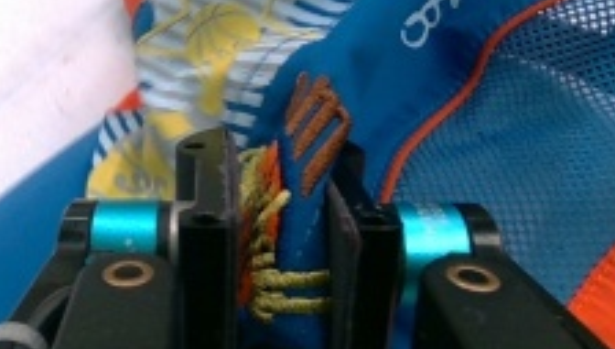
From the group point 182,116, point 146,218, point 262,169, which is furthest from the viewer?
point 182,116

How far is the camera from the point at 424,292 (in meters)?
0.074

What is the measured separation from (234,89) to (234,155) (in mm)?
29

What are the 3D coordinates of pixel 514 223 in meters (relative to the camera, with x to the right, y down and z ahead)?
(0.034, 0.008, 0.109)

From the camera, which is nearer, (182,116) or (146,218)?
(146,218)

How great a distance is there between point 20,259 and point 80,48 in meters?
0.082

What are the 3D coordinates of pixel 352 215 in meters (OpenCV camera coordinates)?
(0.006, 0.006, 0.085)

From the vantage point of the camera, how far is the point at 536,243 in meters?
0.105

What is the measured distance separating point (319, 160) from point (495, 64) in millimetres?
51

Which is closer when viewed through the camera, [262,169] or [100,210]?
[100,210]

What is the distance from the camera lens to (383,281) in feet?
0.275

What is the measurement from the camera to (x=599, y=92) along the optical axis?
115mm

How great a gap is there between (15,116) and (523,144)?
0.136m

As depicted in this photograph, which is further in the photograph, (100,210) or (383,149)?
(383,149)

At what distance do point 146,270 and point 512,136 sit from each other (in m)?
0.078

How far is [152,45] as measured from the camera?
158mm

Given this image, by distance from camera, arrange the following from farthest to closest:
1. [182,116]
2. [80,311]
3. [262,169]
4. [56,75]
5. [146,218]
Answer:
1. [56,75]
2. [182,116]
3. [262,169]
4. [146,218]
5. [80,311]

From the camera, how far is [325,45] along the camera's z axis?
0.119 metres

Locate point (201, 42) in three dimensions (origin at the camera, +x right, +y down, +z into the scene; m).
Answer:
(-0.027, -0.034, 0.149)

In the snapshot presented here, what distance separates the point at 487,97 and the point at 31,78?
0.132 m

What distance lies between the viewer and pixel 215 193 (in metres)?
0.086

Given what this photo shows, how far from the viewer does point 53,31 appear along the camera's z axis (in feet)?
0.622

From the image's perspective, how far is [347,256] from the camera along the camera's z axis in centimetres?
8.5
